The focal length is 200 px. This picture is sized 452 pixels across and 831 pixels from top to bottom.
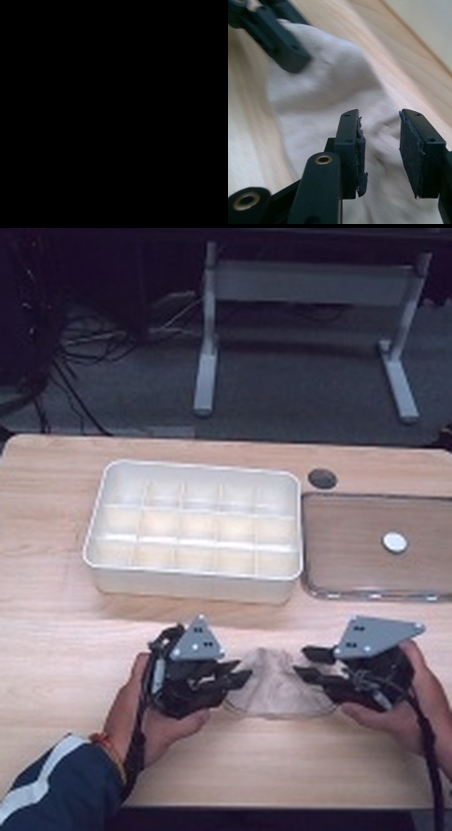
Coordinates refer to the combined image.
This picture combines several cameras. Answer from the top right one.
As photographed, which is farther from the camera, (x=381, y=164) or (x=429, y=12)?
(x=429, y=12)

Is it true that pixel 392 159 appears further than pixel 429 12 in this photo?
No

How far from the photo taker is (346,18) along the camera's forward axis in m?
0.238

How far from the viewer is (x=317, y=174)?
6.3 centimetres

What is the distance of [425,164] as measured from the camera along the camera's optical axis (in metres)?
0.072

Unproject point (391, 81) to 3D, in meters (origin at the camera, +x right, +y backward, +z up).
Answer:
(0.048, -0.183, 0.028)

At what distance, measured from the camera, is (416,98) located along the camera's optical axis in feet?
0.563

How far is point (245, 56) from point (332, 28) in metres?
0.094

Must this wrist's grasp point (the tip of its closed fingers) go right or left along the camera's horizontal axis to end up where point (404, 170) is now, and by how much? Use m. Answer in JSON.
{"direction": "right", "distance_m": 0.018}

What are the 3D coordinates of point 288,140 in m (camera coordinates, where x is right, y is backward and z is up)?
(-0.036, -0.153, -0.021)

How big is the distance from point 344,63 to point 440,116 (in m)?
0.091

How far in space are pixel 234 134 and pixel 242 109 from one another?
2.3 cm

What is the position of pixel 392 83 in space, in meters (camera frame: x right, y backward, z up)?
(0.048, -0.182, 0.026)

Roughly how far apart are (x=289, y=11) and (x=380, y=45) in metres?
0.104

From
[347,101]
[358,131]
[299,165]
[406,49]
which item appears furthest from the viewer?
[406,49]

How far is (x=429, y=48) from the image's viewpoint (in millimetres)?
199

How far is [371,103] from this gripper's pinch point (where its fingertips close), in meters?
0.052

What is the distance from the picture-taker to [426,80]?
0.596 ft

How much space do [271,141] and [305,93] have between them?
0.145 ft

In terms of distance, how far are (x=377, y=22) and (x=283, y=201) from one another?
0.223 m

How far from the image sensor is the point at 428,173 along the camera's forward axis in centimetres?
7.2

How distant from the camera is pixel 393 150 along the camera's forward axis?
13.2cm

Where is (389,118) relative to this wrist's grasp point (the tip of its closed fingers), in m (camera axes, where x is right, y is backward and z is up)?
(0.016, -0.042, 0.002)

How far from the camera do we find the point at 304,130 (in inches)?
5.95

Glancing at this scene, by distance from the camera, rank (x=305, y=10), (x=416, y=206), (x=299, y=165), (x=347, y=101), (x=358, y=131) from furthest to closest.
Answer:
(x=305, y=10), (x=347, y=101), (x=299, y=165), (x=416, y=206), (x=358, y=131)

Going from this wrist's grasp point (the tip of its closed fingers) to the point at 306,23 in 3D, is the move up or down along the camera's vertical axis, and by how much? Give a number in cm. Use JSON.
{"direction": "up", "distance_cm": 6.6}
